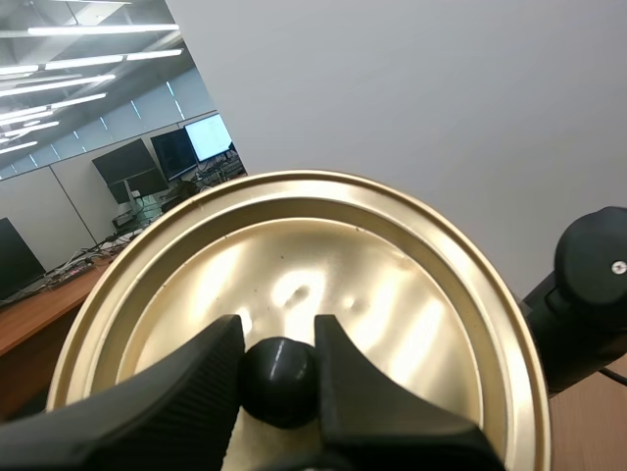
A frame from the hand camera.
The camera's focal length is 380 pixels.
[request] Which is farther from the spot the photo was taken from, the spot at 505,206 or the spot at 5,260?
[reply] spot at 5,260
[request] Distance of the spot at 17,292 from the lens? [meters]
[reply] 2.38
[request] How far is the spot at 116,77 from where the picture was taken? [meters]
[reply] 4.24
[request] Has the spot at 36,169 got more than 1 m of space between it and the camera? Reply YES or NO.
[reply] YES
